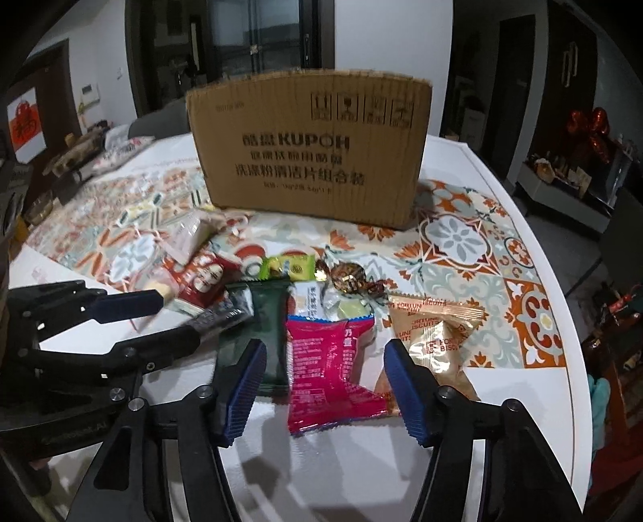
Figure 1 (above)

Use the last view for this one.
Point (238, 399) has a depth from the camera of 0.076 m.
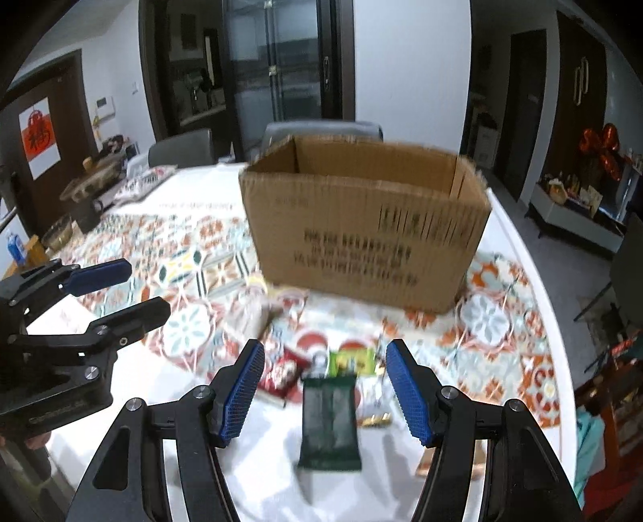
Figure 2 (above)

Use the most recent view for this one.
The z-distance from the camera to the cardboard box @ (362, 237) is 0.217 m.
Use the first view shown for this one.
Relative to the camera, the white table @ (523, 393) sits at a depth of 0.125 m.
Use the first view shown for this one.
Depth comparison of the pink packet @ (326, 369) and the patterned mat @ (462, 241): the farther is the patterned mat.
